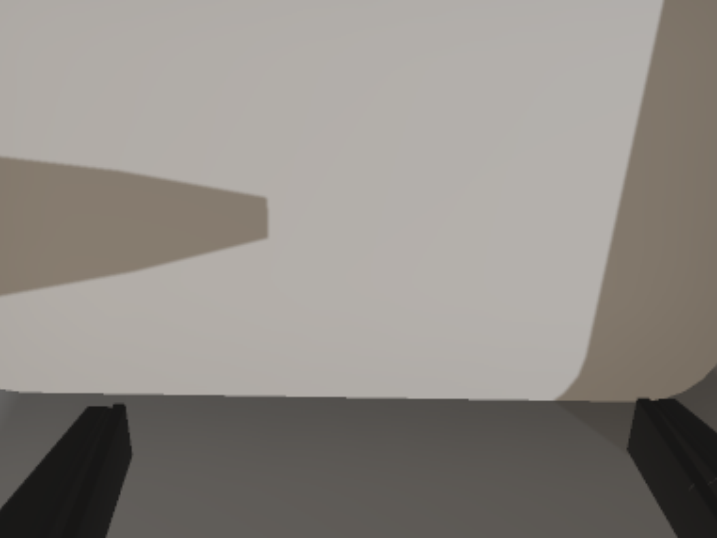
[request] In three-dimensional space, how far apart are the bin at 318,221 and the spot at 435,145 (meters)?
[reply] 0.038 metres
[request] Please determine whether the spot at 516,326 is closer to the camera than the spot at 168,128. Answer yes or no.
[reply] no
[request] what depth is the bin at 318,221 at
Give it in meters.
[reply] 0.210 metres
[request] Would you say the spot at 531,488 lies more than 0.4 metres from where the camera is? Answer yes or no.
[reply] no
